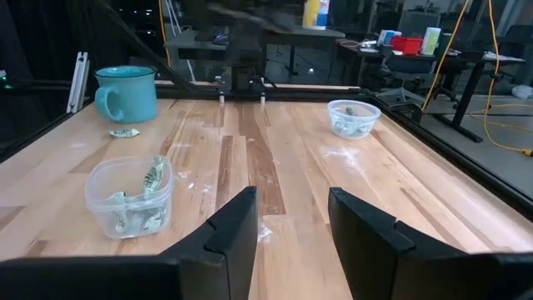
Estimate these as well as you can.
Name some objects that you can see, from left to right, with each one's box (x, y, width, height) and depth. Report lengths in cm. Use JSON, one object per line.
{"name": "round clear plastic container", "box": [84, 156, 90, 82], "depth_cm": 31.1}
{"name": "teal mug", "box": [95, 66, 62, 57], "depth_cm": 51.4}
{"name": "wrapped candy", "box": [107, 192, 23, 41], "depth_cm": 27.4}
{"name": "wrapped candy", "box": [109, 128, 31, 10], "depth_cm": 50.2}
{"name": "round clear plastic container", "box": [327, 100, 54, 39], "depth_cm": 52.9}
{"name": "black desk", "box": [341, 46, 95, 40], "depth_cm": 309.7}
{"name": "office chair", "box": [376, 46, 60, 58], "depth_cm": 254.0}
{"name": "red box", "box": [391, 36, 32, 19], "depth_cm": 243.3}
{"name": "office chair", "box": [431, 34, 37, 75], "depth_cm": 296.7}

